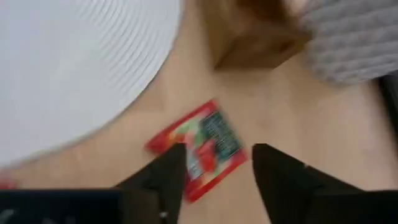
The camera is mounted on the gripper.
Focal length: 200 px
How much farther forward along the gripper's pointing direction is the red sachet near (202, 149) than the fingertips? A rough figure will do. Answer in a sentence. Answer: Along the tool axis, the red sachet near (202, 149) sits beyond the tool tip by 5 centimetres.
